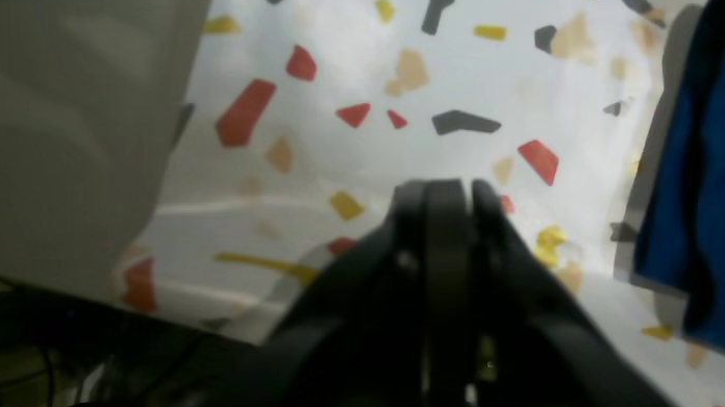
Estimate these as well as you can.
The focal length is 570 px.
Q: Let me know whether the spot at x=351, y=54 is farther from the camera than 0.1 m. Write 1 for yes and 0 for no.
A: 1
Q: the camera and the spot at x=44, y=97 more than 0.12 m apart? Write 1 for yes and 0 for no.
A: 1
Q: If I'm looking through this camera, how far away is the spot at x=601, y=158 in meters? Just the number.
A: 0.166
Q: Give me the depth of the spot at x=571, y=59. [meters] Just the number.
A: 0.169
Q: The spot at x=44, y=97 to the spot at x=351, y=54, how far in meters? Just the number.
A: 0.095
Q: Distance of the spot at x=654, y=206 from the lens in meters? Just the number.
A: 0.157
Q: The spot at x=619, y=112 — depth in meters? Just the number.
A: 0.166
